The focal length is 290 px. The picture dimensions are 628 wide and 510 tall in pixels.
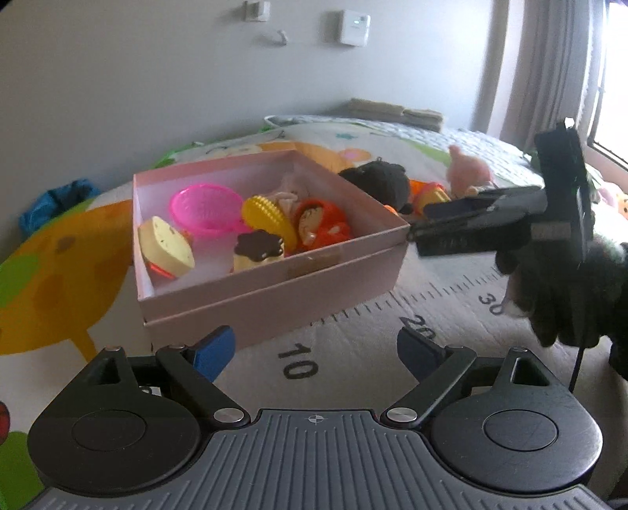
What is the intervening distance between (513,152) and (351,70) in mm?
894

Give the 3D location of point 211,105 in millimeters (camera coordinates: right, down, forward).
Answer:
(-365, -539, 896)

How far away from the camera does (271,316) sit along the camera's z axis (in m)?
0.19

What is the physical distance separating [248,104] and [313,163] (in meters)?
0.83

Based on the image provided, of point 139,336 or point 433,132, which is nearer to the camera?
point 139,336

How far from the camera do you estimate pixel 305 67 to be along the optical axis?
963 millimetres

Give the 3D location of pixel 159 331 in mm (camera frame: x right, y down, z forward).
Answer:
(-83, 39, 138)

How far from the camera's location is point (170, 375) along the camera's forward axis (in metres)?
0.07

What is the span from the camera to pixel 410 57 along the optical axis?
3.651 feet

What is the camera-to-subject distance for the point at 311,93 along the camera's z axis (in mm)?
1031

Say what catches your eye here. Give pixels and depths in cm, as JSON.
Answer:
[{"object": "pink box", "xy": [275, 290], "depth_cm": 17.6}]

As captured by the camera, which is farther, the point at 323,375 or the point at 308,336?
the point at 308,336

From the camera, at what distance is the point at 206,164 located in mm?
294

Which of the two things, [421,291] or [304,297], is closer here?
[304,297]

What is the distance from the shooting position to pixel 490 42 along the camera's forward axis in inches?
48.56

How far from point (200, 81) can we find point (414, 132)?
2.544ft

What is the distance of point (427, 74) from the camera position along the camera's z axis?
1.21 meters

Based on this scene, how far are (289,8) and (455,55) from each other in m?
0.99
